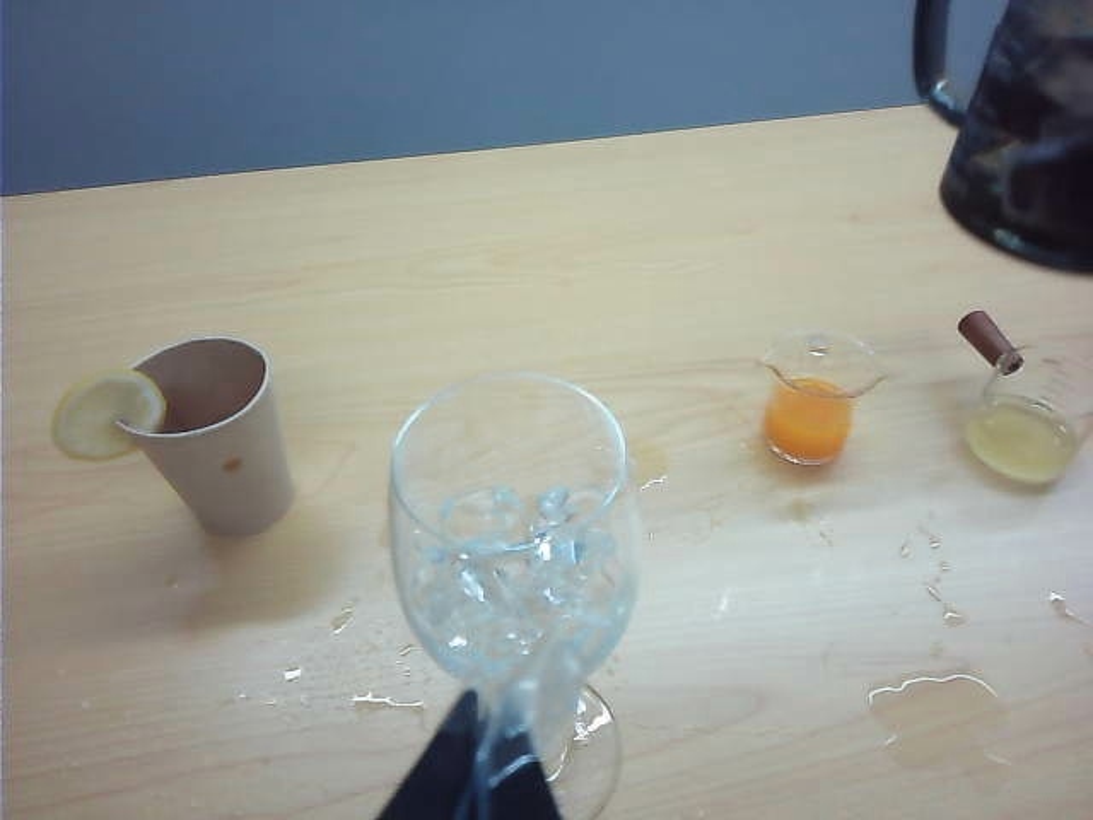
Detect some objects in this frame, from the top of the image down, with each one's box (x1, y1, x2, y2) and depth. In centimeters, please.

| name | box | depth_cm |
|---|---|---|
| black mug | [914, 0, 1093, 272] | 15.2 |
| small glass beaker | [762, 331, 885, 465] | 52.2 |
| white paper cup | [125, 337, 294, 536] | 38.0 |
| small glass beaker | [965, 347, 1093, 485] | 48.0 |
| lemon slice | [51, 369, 166, 460] | 36.4 |

